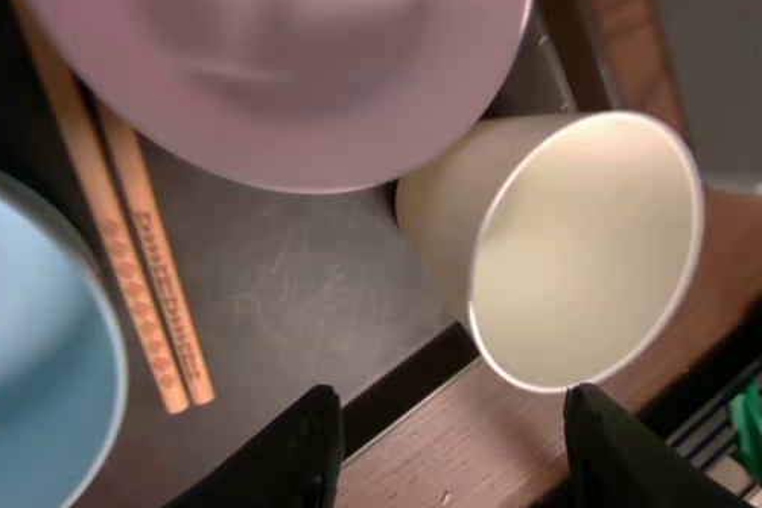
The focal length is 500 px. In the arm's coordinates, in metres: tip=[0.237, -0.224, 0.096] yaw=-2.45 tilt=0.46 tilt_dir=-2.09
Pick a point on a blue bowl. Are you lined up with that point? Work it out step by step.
Blue bowl: at (41, 347)
Going straight down, the gripper lands at: (330, 251)
Error right in the picture ≈ -0.091 m
Error up in the picture ≈ -0.017 m
Picture right, in the arm's axes = (cos(yaw), sin(yaw)) = (cos(-2.45), sin(-2.45)) = (-0.770, -0.638)
Picture up, in the arm's axes = (-sin(yaw), cos(yaw)) = (0.638, -0.770)
Move = error right * picture right + error up * picture up = -0.091 * (-0.770, -0.638) + (-0.017) * (0.638, -0.770) = (0.059, 0.071) m
Target = tip + move = (0.237, -0.224) + (0.059, 0.071) = (0.296, -0.153) m
Distance to move = sqrt(0.059^2 + 0.071^2) = 0.092 m
Lined up (within 0.02 m)? 0.092 >= 0.02, so no
